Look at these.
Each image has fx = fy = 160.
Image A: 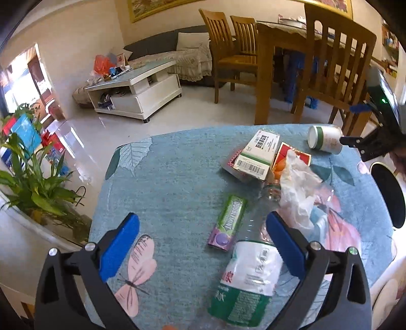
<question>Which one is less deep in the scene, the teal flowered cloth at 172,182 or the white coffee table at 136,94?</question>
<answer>The teal flowered cloth, I think.</answer>
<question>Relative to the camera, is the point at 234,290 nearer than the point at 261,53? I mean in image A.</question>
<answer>Yes.</answer>
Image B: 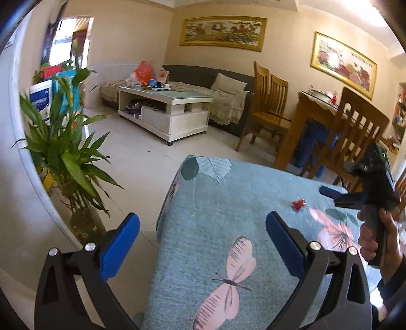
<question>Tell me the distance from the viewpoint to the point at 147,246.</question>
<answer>About 636 millimeters.</answer>
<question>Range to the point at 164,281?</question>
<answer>159 millimeters.</answer>
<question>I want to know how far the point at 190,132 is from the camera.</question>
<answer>About 1600 millimeters from the camera.</answer>
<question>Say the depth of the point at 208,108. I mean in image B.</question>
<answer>Its depth is about 1954 millimeters.</answer>
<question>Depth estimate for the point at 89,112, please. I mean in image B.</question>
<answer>The depth is 2060 millimeters.</answer>
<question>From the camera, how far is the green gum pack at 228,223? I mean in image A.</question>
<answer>About 198 millimeters.</answer>
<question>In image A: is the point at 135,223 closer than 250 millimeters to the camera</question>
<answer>Yes.</answer>
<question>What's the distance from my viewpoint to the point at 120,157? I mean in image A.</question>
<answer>Around 330 millimeters.</answer>
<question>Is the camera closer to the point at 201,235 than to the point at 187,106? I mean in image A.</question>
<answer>Yes.</answer>
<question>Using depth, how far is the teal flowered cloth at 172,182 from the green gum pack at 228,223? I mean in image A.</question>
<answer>About 123 millimeters, straight-line.</answer>
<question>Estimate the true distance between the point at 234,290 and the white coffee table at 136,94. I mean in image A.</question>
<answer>The distance is about 1434 millimeters.</answer>
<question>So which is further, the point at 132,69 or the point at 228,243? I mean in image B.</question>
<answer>The point at 132,69, it's more distant.</answer>
